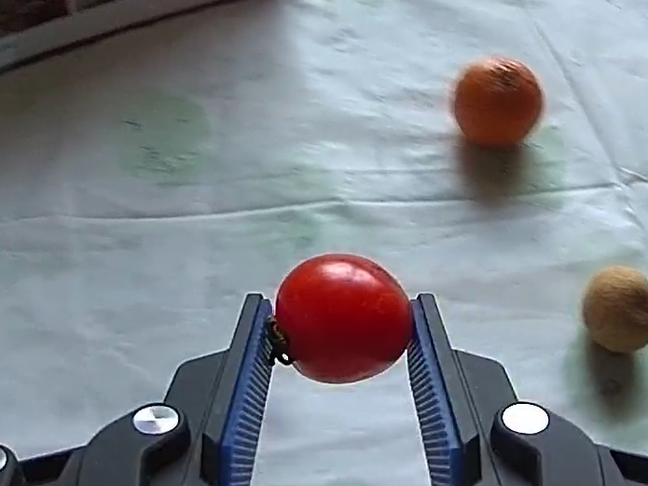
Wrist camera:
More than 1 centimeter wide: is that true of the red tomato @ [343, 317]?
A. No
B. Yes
B
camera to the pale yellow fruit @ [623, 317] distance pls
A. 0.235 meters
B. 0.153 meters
B
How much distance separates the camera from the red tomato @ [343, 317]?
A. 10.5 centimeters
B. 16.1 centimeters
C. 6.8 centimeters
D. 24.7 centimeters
A
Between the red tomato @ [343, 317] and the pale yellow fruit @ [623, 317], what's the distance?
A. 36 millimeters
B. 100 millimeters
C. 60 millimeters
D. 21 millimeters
B
